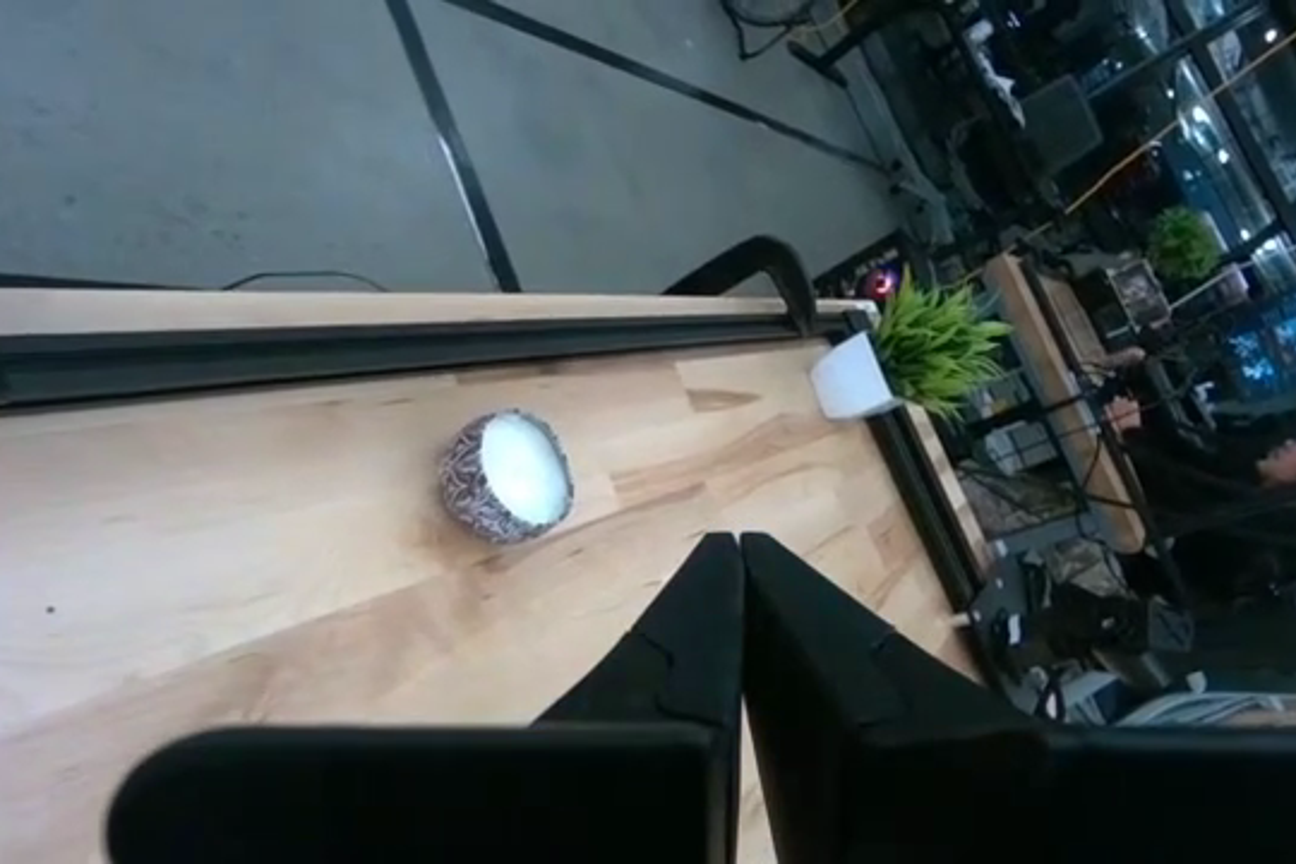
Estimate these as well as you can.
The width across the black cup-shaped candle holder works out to 6.5 cm.
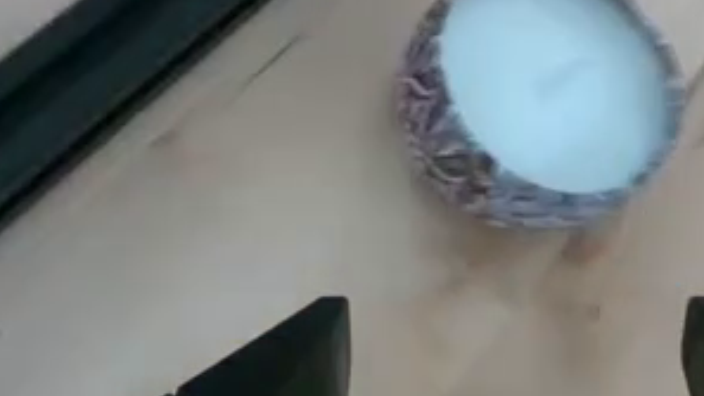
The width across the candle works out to 5.9 cm.
